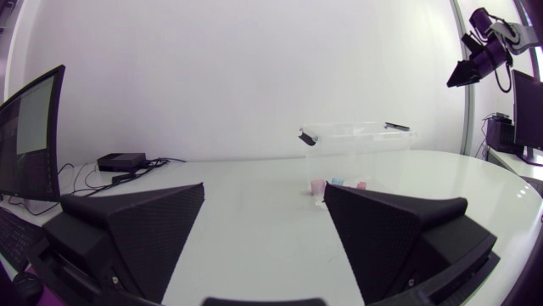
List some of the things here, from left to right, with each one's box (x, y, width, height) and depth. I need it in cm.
black cable: [84, 158, 86, 39]; 74.2 cm
clear plastic storage box: [299, 122, 117, 80]; 38.1 cm
pink block: [311, 179, 15, 16]; 42.2 cm

